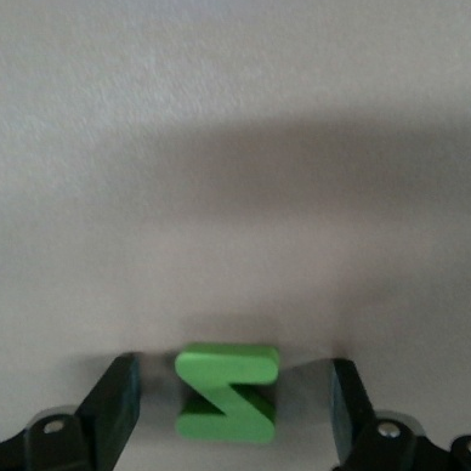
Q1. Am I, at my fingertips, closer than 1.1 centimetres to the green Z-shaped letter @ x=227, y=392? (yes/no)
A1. No

